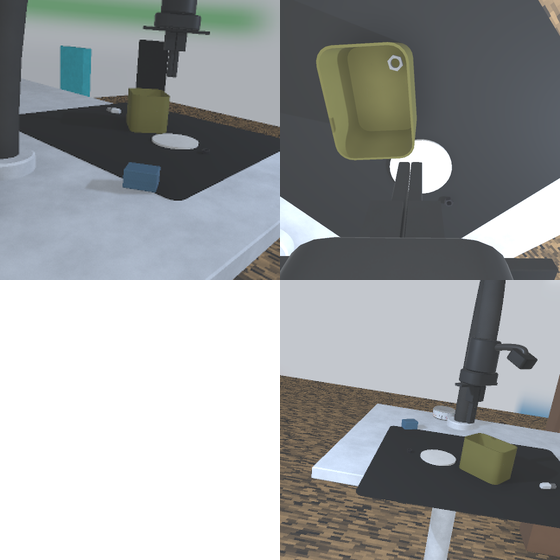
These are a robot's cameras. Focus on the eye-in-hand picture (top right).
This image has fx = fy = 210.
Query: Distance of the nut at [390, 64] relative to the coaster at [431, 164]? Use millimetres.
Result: 149 millimetres
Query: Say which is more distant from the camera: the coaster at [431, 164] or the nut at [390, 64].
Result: The coaster
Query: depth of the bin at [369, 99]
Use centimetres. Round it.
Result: 27 centimetres
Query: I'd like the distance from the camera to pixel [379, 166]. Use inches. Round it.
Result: 13 inches
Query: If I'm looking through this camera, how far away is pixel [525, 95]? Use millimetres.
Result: 273 millimetres
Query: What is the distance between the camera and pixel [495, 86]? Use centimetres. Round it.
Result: 27 centimetres
